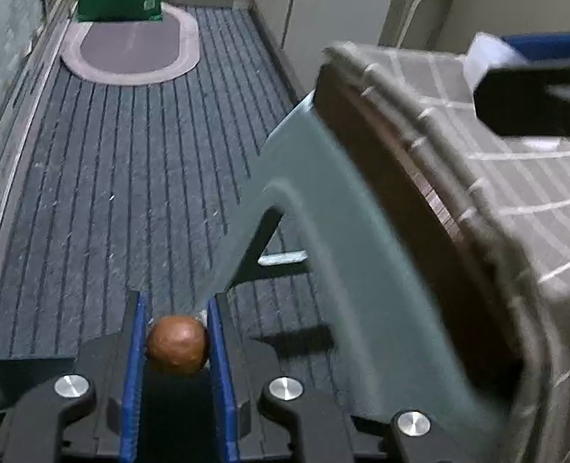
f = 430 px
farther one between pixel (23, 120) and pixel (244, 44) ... Pixel (244, 44).
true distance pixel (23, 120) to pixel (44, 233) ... 10 in.
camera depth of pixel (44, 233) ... 24 in.
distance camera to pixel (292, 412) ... 3 in.
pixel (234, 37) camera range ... 47 in.
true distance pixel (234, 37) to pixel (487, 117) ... 49 in.
